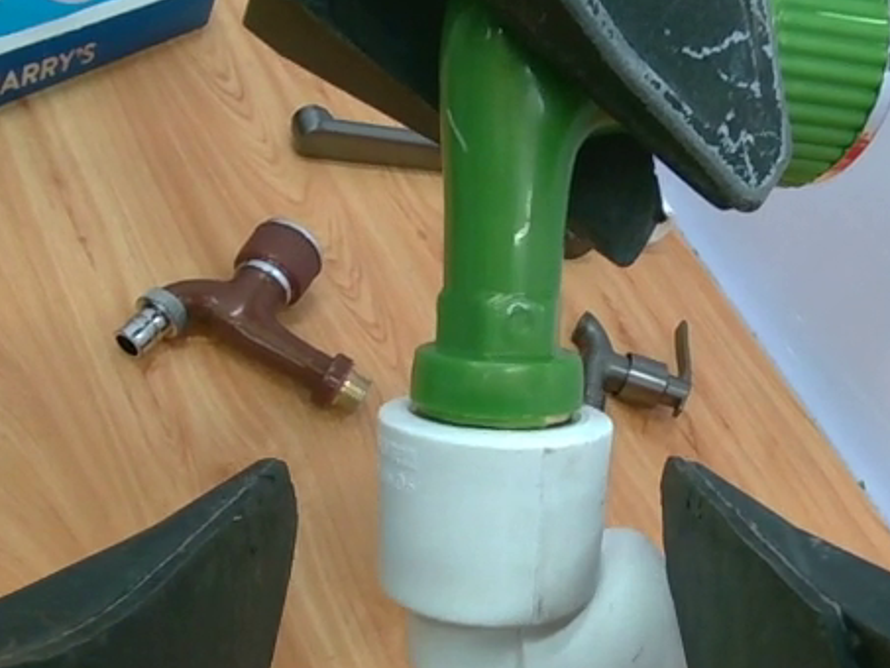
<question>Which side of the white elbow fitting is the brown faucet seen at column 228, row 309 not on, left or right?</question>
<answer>Right</answer>
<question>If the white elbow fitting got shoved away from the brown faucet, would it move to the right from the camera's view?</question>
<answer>Yes</answer>
